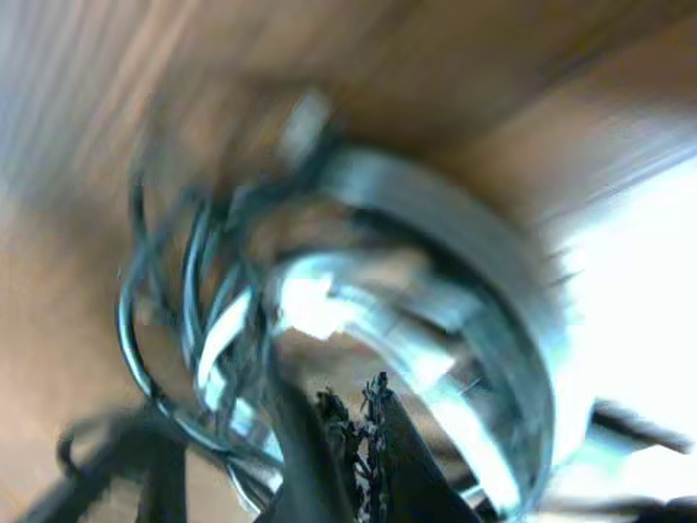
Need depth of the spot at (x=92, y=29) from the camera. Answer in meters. 0.123 m from the camera.
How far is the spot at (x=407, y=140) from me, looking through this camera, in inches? 3.8 in, roughly.
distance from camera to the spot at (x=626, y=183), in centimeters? It's roughly 8.2 cm from the lens.
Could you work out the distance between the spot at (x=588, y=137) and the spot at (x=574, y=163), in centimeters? Roughly 0.5 cm.
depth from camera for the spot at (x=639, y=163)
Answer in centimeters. Roughly 7.9 cm.
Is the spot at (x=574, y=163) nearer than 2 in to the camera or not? No
